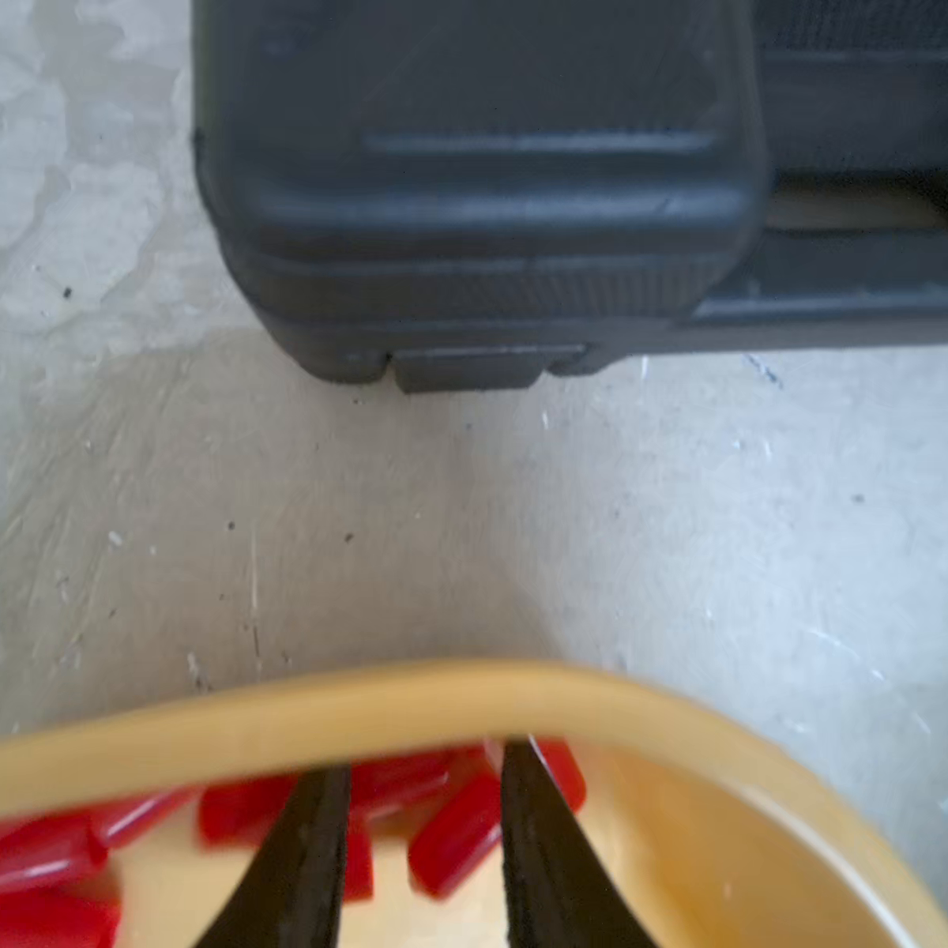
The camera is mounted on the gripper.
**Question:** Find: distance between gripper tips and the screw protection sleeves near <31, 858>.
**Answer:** 0.07 m

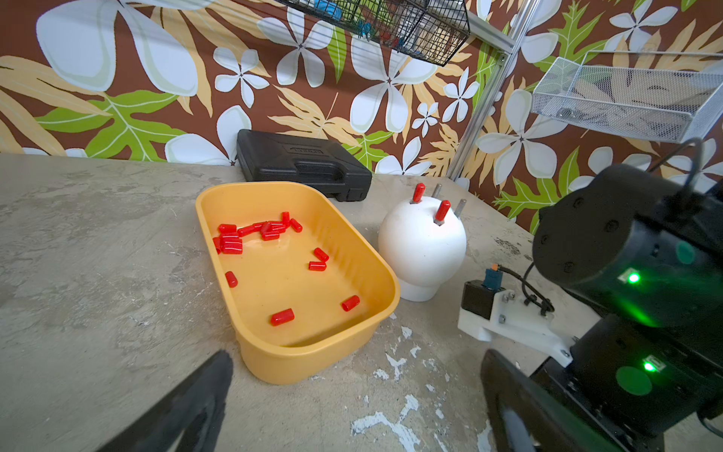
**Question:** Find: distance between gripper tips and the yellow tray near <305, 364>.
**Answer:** 0.12 m

